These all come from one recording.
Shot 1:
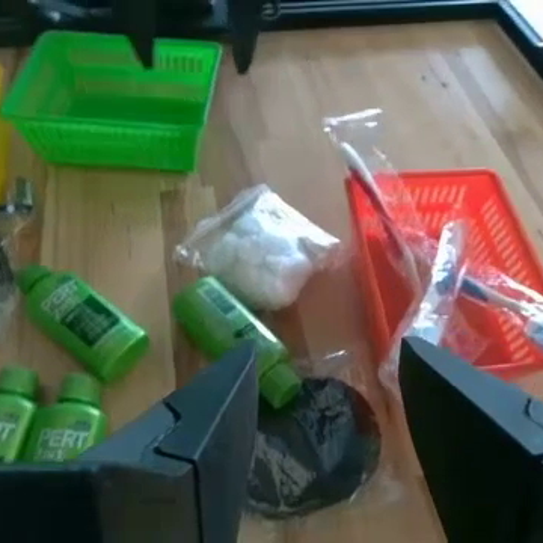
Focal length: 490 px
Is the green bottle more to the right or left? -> left
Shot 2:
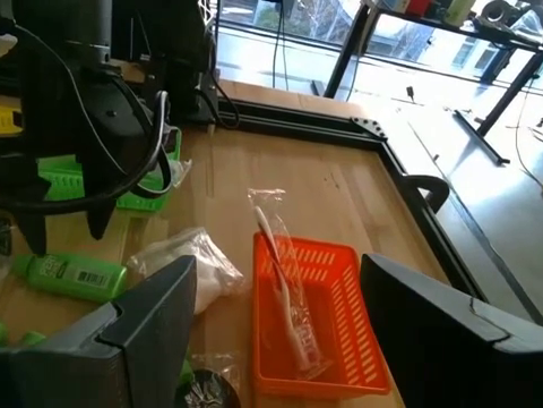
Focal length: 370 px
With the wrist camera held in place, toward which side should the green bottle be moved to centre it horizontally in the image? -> right
